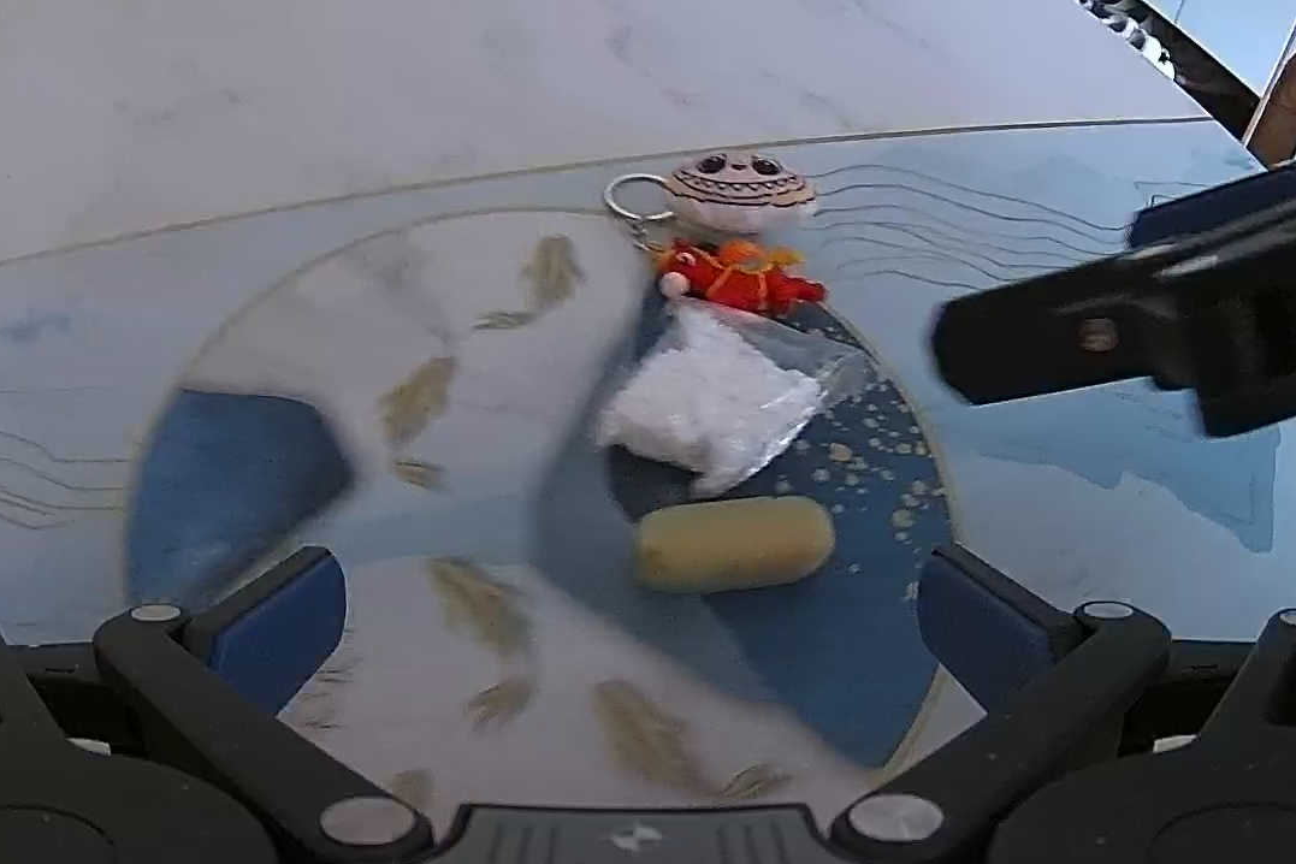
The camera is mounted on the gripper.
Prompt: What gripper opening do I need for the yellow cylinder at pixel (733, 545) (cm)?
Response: It measures about 2.4 cm.

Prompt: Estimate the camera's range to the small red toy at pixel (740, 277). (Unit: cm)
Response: Its depth is about 29.8 cm.

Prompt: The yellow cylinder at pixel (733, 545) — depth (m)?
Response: Estimated at 0.223 m.

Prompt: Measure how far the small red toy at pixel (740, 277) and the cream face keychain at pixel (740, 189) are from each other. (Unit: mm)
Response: roughly 31 mm

